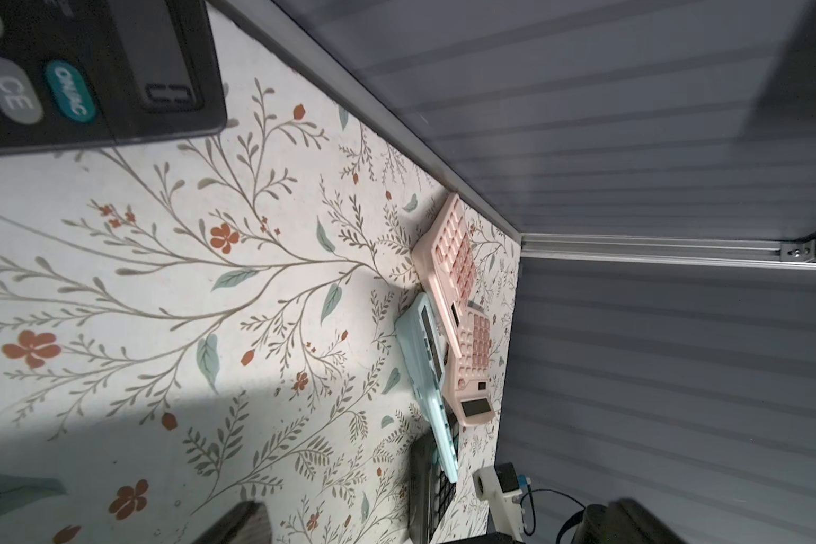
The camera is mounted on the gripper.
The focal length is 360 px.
Which direction, right or left as seen in the image, should the black calculator seen at (49, 74) be nudged to get it closer to the pink calculator seen at (441, 255)? right
Applying a synthetic depth-of-field filter focused right near the lens, which would lose less detail, the black calculator seen at (49, 74) or the pink calculator seen at (441, 255)? the black calculator
If a tracker's offset is estimated x minus true x (rightward positive), and it put the estimate on the pink calculator seen at (441, 255) when the truth was the black calculator seen at (49, 74), is the offset negative or positive? positive
When rendering a z-buffer whose values increase with distance from the camera, which has the smaller value, the black calculator seen at (49, 74) or the pink calculator seen at (441, 255)? the black calculator
